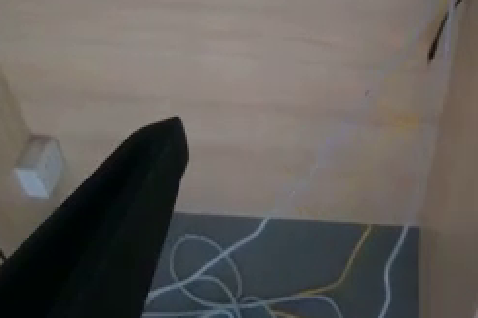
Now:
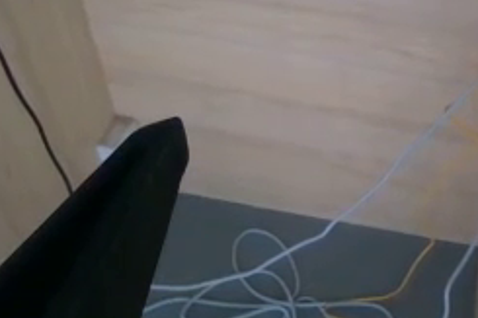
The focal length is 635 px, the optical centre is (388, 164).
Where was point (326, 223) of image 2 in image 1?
[260, 221]
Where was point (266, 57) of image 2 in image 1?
[179, 60]
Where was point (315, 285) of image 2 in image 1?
[257, 285]
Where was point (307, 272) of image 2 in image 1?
[248, 272]
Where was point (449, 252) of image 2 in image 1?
[386, 236]
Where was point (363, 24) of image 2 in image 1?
[274, 17]
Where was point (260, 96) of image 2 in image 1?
[178, 100]
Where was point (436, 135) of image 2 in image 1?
[360, 121]
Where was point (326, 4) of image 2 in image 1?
[234, 1]
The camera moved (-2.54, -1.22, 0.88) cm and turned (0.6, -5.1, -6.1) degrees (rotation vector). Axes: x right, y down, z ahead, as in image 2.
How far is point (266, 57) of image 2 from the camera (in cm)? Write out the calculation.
Same point in image 1: (179, 60)
Lens distortion: small
Corrected for the turn = (179, 60) rotated by (-0.6, 5.1, 6.1) degrees = (252, 51)
Shift in x = 252 - 266 = -14 px
Pixels from centre = 252 - 388 = -136 px
Depth = (focal length * move right - pixels from centre * move ahead) / shift = (635 * (-2.54) - (-136) * 0.88) / (-14) = (-1612.9 - (-119.68)) / (-14) = -1493.22 / (-14) = 106.7 cm
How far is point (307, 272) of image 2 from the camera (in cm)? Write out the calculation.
Same point in image 1: (248, 272)
Lens distortion: small
Corrected for the turn = (248, 272) rotated by (-0.6, 5.1, 6.1) degrees = (295, 265)
Shift in x = 295 - 307 = -12 px
Pixels from centre = 295 - 388 = -93 px
Depth = (focal length * move right - pixels from centre * move ahead) / shift = (635 * (-2.54) - (-93) * 0.88) / (-12) = (-1612.9 - (-81.84)) / (-12) = -1531.06 / (-12) = 127.6 cm
